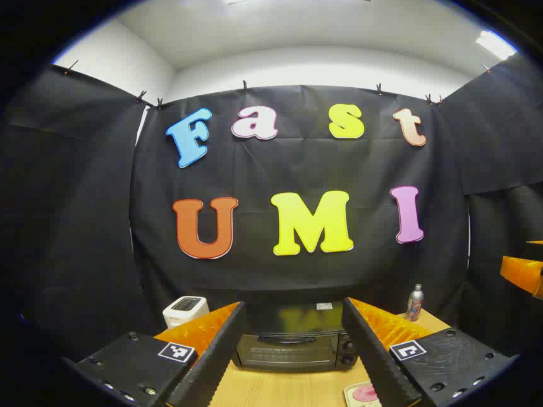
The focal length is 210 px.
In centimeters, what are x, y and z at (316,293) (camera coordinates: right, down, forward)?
(16.8, 39.7, 69.8)

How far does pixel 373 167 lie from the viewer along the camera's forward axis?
2.608 feet

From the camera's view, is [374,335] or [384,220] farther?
[384,220]

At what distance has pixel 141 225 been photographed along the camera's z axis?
0.770 metres

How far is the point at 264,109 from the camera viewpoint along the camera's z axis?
2.905ft

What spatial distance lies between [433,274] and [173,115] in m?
1.605

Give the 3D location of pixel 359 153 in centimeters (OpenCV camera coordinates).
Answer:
(38.6, -25.9, 81.4)

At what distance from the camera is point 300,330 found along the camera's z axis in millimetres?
361

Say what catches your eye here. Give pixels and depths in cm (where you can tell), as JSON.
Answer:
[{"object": "white toaster", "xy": [184, 310], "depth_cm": 51.5}, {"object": "electric oven", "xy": [290, 352], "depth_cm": 34.5}, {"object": "wooden table", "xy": [285, 396]}, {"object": "slim spray can", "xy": [415, 303], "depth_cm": 47.5}, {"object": "food", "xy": [363, 394]}]

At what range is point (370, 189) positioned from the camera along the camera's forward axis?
77.7cm

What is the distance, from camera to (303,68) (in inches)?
38.00

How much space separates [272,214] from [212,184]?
29.9 cm

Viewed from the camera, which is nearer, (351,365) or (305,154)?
(351,365)

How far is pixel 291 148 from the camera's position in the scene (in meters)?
0.834

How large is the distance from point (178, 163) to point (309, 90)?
767 mm

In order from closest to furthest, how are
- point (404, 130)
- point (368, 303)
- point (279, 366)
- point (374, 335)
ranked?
point (374, 335), point (279, 366), point (368, 303), point (404, 130)

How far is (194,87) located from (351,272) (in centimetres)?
141.2

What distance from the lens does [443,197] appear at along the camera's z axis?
0.700 m
